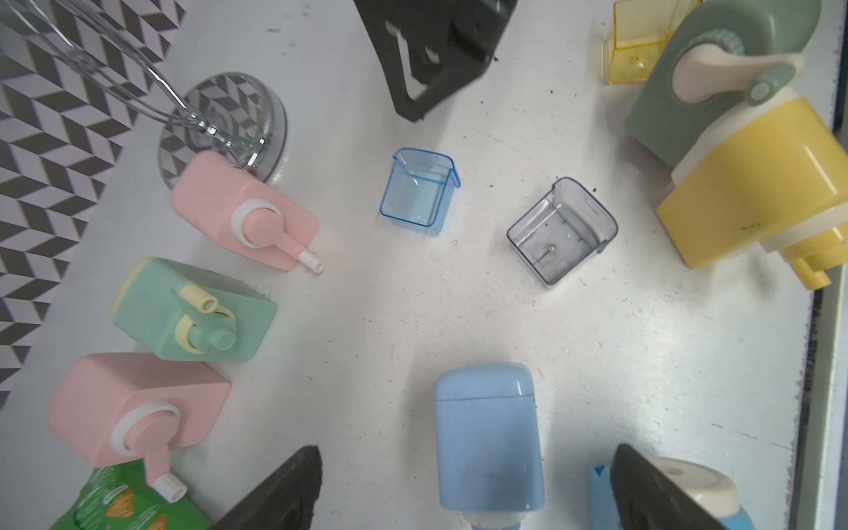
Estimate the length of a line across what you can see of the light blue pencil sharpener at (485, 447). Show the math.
Physical span ≈ 5.0 cm
Edges: (437, 450), (539, 444)
Span in pixels = √((539 − 437)² + (450 − 444)²) = 102 px
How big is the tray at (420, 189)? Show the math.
Physical span ≈ 6.4 cm
Edges: (405, 222), (434, 152)
Span in pixels = √((434 − 405)² + (222 − 152)²) = 76 px
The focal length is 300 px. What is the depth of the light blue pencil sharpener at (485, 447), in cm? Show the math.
Distance from the camera = focal length × physical span / span in pixels = 300 × 5.0 / 102 = 14.7 cm
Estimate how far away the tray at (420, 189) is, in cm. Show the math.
Distance from the camera = focal length × physical span / span in pixels = 300 × 6.4 / 76 = 25.3 cm
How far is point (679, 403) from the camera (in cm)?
19.6
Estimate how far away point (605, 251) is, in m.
0.225
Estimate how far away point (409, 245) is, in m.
0.261
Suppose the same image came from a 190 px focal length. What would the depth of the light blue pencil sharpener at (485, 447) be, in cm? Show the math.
Distance from the camera = focal length × physical span / span in pixels = 190 × 5.0 / 102 = 9.3 cm
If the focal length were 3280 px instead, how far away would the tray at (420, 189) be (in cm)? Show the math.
Distance from the camera = focal length × physical span / span in pixels = 3280 × 6.4 / 76 = 276.2 cm
